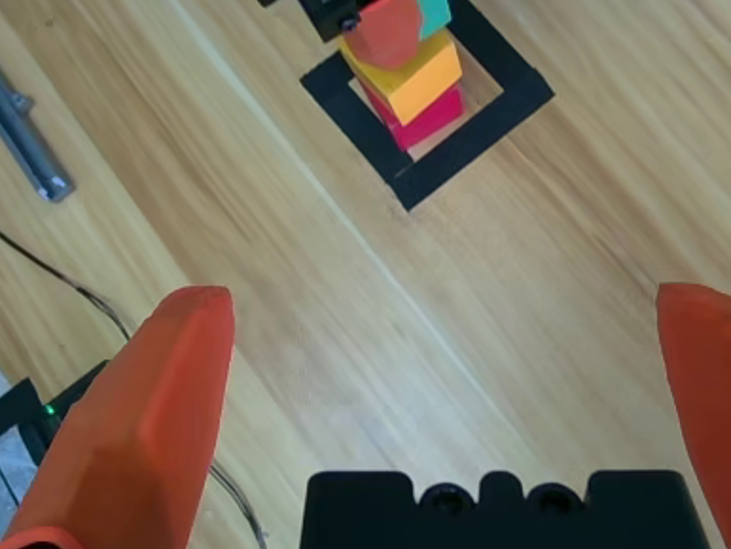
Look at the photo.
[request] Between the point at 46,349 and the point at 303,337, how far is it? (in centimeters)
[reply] 15.3
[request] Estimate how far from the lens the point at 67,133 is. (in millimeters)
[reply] 456
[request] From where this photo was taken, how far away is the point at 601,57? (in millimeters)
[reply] 393
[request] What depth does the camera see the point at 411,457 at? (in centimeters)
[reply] 38.5
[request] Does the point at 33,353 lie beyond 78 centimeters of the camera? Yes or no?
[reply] No.
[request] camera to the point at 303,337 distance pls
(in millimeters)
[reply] 407
